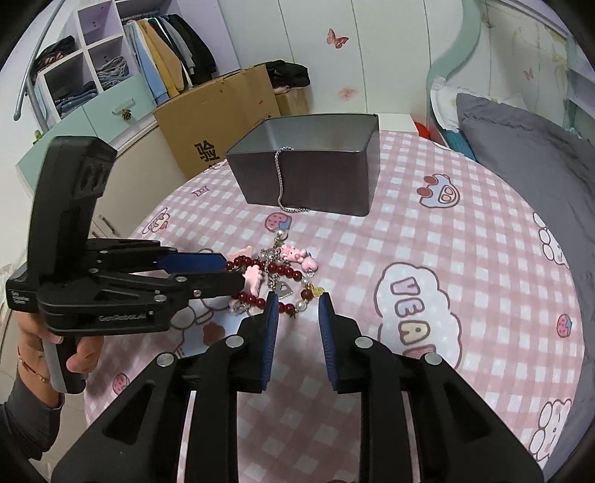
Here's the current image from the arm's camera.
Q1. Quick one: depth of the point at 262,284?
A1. 183 millimeters from the camera.

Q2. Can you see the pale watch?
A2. No

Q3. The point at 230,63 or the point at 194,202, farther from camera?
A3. the point at 230,63

